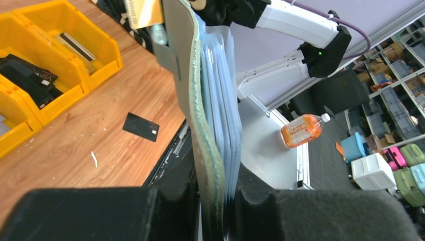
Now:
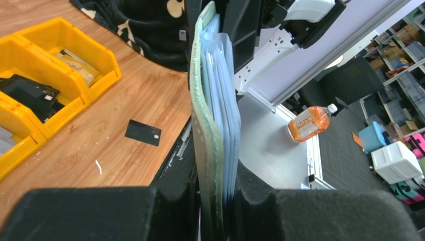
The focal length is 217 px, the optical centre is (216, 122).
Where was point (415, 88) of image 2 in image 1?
[396, 103]
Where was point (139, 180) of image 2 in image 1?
[135, 175]
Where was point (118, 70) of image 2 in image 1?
[119, 60]
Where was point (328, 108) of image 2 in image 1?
[322, 117]
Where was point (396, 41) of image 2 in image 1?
[383, 58]
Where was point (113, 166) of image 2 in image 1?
[109, 159]
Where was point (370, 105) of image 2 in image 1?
[353, 116]
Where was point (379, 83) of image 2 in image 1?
[365, 96]
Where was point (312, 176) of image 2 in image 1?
[300, 182]
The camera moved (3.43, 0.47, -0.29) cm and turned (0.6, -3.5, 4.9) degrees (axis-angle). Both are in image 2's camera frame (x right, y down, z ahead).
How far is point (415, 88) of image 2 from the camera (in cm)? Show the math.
Match in image 1: (396, 103)
Lens distortion: small
With the camera's turn undone = (396, 103) rotated by (-0.6, 3.5, -4.9) degrees = (417, 88)
Shift in x = 417 - 415 = 2 px, too small to triangulate
Estimated depth ≈ 394.6 cm
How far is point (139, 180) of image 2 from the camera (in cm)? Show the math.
Match in image 1: (135, 175)
Lens distortion: small
With the camera's turn undone = (135, 175) rotated by (-0.6, 3.5, -4.9) degrees = (154, 182)
Shift in x = 154 - 139 = 15 px
Pixels from centre = 154 - 216 = -62 px
Depth = (focal length · move right - pixels from centre · move ahead) / shift = (217 · 3.43 - (-62) · (-0.29)) / 15 = (744.31 - 17.98) / 15 = 726.33 / 15 = 48.4 cm
